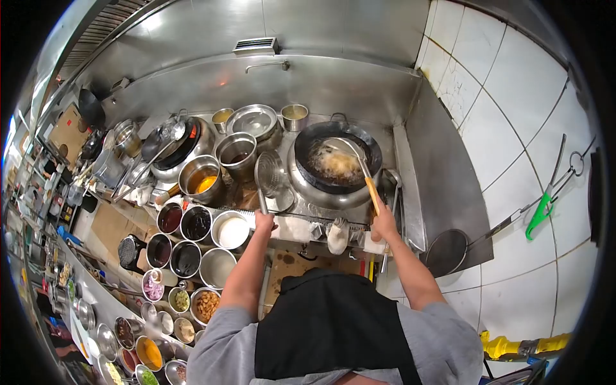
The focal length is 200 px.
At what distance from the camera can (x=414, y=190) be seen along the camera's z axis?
3.024ft

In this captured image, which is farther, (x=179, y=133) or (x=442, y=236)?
(x=179, y=133)

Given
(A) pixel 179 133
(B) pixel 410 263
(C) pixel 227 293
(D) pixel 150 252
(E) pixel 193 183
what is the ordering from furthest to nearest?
(A) pixel 179 133, (E) pixel 193 183, (D) pixel 150 252, (B) pixel 410 263, (C) pixel 227 293

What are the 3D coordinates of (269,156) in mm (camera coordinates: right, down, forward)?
(-163, -194, 920)

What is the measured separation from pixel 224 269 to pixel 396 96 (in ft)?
4.302

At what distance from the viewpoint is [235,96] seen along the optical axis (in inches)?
48.99

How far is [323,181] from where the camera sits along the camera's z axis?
0.891 meters

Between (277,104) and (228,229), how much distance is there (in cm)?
88.6

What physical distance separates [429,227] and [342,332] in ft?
2.502

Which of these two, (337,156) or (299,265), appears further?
(299,265)

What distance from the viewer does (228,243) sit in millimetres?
785

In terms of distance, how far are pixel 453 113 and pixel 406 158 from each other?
45.1 cm

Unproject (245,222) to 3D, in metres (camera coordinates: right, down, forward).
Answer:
(-0.235, 0.107, 0.778)

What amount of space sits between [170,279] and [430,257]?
107.6cm

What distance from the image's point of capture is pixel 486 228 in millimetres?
397

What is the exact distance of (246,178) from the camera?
1038mm

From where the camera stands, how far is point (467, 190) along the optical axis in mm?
533

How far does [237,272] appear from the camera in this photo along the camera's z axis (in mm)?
473

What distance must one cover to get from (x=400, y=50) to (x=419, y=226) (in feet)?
3.285

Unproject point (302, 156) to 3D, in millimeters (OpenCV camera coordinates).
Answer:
(-4, -189, 911)

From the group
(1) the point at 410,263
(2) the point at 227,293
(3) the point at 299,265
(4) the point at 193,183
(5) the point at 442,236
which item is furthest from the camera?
(3) the point at 299,265

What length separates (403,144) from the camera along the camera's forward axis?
1.067m

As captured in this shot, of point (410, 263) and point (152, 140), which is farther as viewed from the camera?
point (152, 140)
